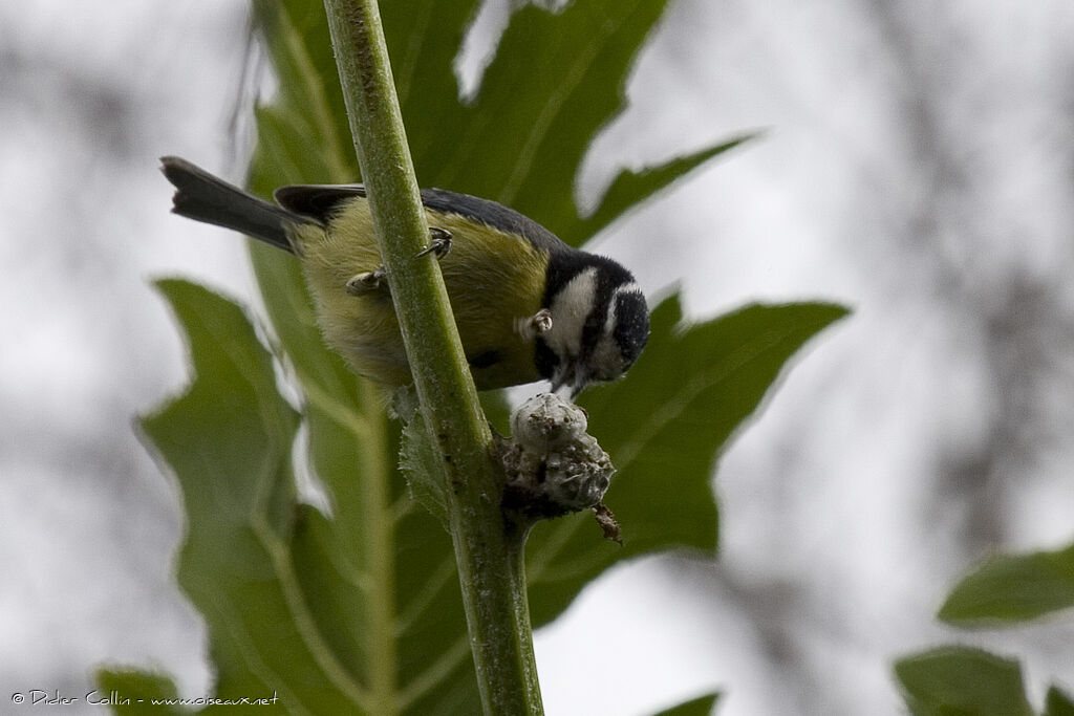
Q: Which object has the greater depth, the bird at (478,267) or the surface at (368,437)? Reply in plain English.
A: The bird at (478,267), I'd say.
Q: Which of the surface at (224,497) or the surface at (523,468) is the shorter distance from the camera? Reply in plain English.
A: The surface at (523,468) is nearer.
Q: Give the depth of the surface at (264,487) relative to the camera. Reply in plain English.
A: I'd say 0.278 m.
